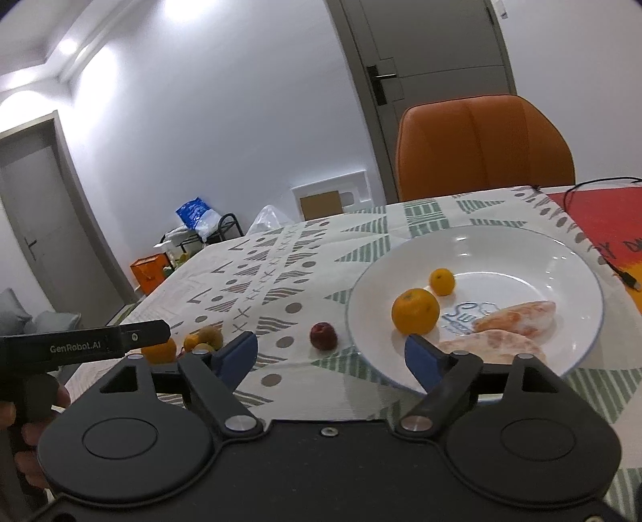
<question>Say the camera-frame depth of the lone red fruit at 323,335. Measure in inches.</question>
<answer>9.9</answer>
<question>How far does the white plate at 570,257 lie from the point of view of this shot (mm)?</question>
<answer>197</answer>
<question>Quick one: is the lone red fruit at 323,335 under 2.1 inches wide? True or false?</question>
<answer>True.</answer>
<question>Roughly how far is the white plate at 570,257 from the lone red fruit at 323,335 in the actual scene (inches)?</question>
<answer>9.0</answer>
